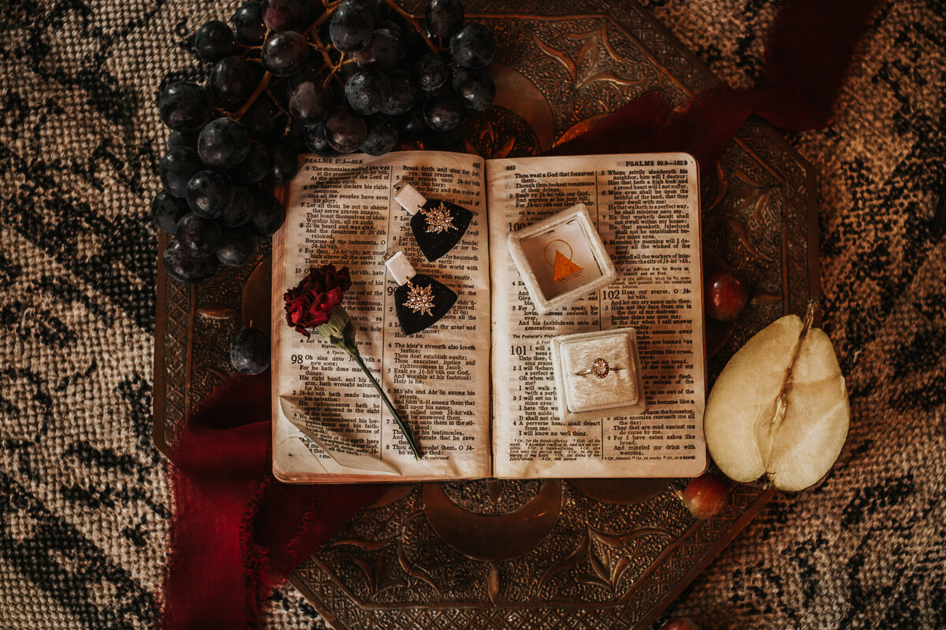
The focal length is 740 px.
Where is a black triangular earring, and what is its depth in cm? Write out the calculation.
Position in the image: (417, 296)
Opposite edges: (393, 255), (433, 323)
Span in the image = √((433 - 393)² + (323 - 255)²) = 79 px
Real span ≈ 4.1 cm
Depth = focal length · real span / span in the image = 740 · 4.1 / 79 = 38.4 cm
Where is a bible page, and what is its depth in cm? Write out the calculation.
Position in the image: (400, 361)
Opposite edges: (380, 479), (386, 154)
Span in the image = √((386 - 380)² + (479 - 154)²) = 325 px
Real span ≈ 17.3 cm
Depth = focal length · real span / span in the image = 740 · 17.3 / 325 = 39.4 cm
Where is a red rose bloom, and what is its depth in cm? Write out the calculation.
Position in the image: (316, 298)
Opposite edges: (289, 325), (344, 268)
Span in the image = √((344 - 289)² + (325 - 268)²) = 79 px
Real span ≈ 3.8 cm
Depth = focal length · real span / span in the image = 740 · 3.8 / 79 = 35.6 cm
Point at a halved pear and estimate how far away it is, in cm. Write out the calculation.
Position in the image: (779, 406)
Opposite edges: (757, 478), (810, 306)
Span in the image = √((810 - 757)² + (478 - 306)²) = 180 px
Real span ≈ 9.2 cm
Depth = focal length · real span / span in the image = 740 · 9.2 / 180 = 37.8 cm
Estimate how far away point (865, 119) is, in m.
0.420
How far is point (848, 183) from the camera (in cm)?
41.7
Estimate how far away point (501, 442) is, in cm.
38.9
